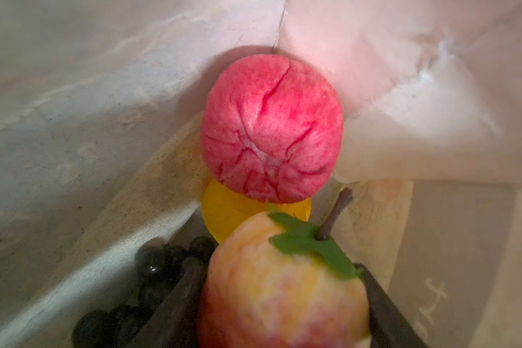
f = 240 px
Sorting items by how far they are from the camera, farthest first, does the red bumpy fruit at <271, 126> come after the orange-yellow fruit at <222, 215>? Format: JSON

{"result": "yes"}

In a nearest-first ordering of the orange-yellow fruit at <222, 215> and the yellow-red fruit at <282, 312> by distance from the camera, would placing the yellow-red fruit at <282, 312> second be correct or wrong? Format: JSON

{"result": "wrong"}

